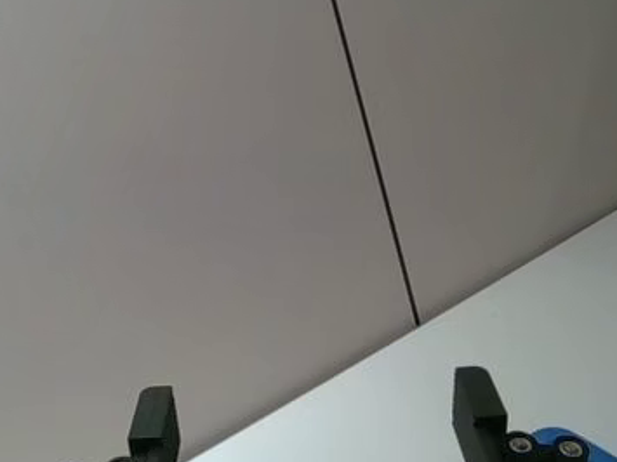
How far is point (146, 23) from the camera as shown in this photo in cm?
45.5

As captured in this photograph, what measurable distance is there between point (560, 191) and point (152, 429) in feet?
1.92

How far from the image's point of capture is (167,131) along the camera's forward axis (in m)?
0.48

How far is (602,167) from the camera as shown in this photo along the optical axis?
2.291 ft

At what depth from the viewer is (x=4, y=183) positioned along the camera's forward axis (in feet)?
1.43

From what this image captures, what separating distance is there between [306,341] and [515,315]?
0.591ft

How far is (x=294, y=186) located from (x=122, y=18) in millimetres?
182

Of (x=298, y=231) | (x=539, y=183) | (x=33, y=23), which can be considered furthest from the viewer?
(x=539, y=183)

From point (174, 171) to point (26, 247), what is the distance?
0.11 m

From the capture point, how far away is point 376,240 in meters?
0.59

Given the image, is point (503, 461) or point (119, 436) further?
point (119, 436)

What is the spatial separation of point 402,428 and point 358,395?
0.178 feet

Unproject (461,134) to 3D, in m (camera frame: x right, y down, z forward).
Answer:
(0.134, -0.086, 0.605)

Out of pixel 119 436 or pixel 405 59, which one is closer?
pixel 119 436

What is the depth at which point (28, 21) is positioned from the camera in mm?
420

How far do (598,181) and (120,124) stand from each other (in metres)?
0.49

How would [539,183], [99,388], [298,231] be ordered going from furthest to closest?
[539,183] → [298,231] → [99,388]

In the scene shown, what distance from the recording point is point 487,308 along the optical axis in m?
0.62

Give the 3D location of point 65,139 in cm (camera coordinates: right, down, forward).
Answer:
(-16.3, -6.1, 44.8)

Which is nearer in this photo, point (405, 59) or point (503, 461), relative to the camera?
point (503, 461)

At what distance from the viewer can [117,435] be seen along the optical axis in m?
0.52

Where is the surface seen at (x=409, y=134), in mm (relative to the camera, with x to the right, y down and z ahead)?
(85, -82, 579)

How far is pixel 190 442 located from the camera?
545mm
